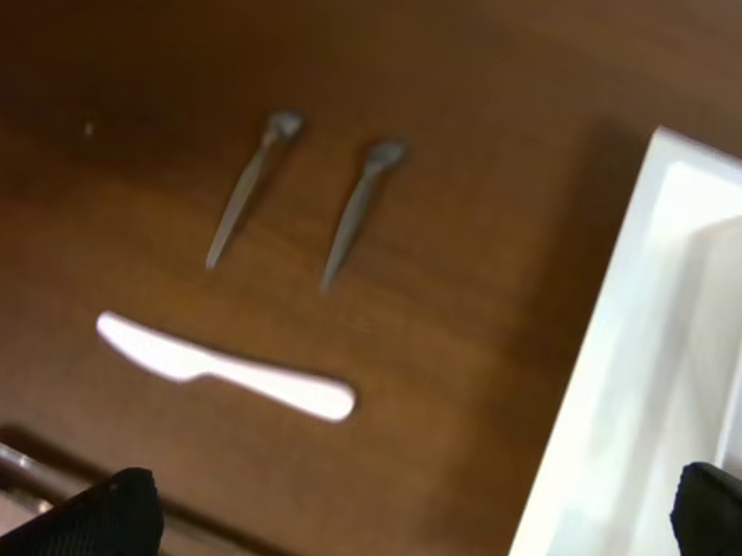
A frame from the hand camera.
Using the gripper's own axes, the move from the fingertips to the slim utensil at 283,119 is 4.1 inches to the left, 0.6 inches up and 13.9 inches forward.
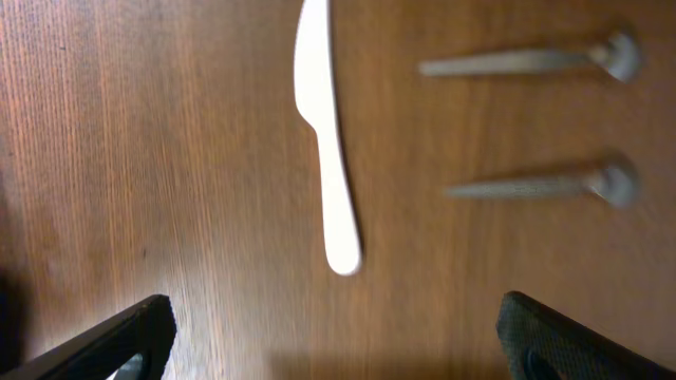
Using the gripper's own axes, the move from the fingertips to the slim utensil at 313,75 is 0.6 inches to the left, 1.7 inches up and 5.9 inches forward.
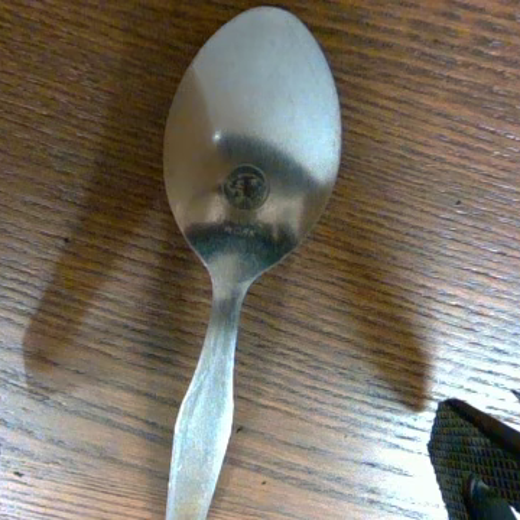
Using the gripper's own axes, the move from the fingertips to the spoon is 0.3 inches to the right, 2.3 inches up and 0.2 inches forward.
